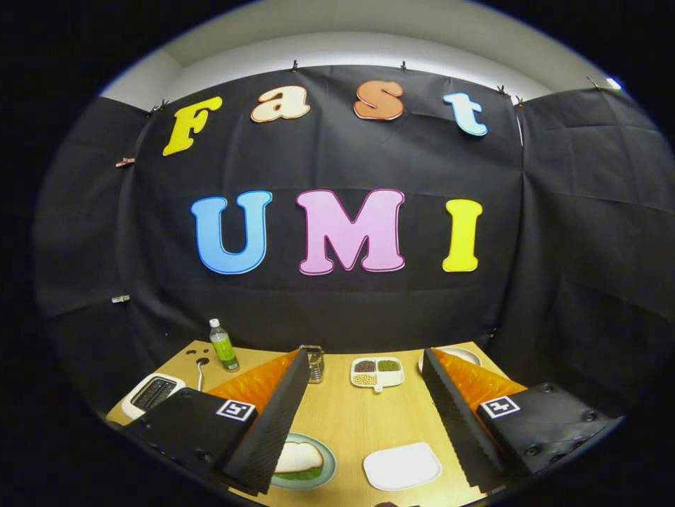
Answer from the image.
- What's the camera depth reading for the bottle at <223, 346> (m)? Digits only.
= 0.605
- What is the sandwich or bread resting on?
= The bread is on a pale green plate.
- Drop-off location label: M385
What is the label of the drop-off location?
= The drop-off location label is M385.
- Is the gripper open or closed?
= It is open.
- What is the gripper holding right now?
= Nothing, it is empty.
